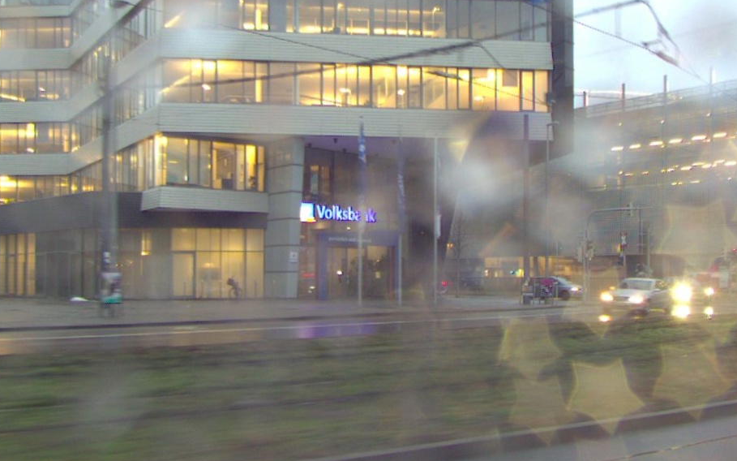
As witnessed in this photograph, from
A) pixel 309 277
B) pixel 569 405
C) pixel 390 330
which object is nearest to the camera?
pixel 569 405

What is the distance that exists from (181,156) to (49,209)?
28.5 feet

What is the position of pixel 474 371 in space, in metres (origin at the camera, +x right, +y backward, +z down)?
(1.44, -11.09, 1.86)

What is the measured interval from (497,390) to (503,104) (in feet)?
119

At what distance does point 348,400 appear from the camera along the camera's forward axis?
28.1ft

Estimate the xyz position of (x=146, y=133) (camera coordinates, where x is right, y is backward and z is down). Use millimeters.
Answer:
(-11858, -41765, -4942)

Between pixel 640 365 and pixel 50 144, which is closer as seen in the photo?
pixel 640 365

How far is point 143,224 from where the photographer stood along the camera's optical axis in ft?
139

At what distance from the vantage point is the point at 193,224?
42823mm

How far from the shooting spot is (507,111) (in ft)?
144

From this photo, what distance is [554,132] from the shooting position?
43712mm

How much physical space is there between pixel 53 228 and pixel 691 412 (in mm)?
41583

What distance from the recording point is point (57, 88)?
56.0 meters

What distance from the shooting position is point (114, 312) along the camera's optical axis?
20536 mm

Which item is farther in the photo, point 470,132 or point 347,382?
point 470,132

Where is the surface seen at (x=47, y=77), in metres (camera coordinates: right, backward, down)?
(-25.32, -61.18, -11.57)

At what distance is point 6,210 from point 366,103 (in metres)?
23.4

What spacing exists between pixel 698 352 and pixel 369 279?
34065 millimetres

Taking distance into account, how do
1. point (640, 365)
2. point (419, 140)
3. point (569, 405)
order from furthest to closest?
point (419, 140) > point (640, 365) > point (569, 405)

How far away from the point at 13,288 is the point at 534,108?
98.0 feet

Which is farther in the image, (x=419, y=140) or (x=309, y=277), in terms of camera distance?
(x=309, y=277)

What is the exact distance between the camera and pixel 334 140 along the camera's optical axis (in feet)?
149

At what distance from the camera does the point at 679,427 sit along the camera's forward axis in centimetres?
807
